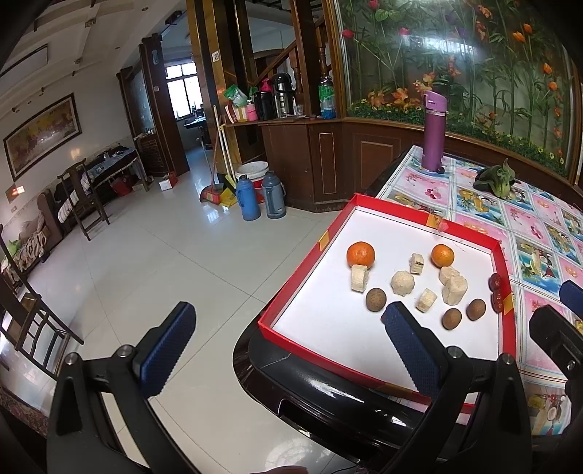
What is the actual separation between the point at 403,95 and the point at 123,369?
59.63 inches

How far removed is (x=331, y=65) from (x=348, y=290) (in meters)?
1.496

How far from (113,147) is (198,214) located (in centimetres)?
320.7

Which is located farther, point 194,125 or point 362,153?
point 194,125

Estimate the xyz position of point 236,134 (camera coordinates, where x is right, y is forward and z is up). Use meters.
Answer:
(-0.472, 1.815, 0.952)

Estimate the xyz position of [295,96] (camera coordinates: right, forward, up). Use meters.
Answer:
(0.050, 1.485, 1.116)

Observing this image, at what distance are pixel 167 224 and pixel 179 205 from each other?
369 millimetres

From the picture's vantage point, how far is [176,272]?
4.568 ft

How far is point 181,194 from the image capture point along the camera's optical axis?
2.468 meters

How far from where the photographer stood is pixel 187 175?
10.000 ft

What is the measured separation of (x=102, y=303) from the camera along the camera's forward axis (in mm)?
1187

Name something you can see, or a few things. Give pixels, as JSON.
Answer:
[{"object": "floral glass panel", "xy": [456, 55]}, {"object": "framed painting", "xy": [42, 133]}]

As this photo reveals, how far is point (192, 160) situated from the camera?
3.509 metres

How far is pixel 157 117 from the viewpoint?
253.0cm

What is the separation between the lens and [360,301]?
220mm

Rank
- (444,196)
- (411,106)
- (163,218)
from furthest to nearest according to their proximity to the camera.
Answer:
1. (163,218)
2. (411,106)
3. (444,196)

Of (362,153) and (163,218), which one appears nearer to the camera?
(362,153)

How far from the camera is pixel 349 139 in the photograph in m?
1.365
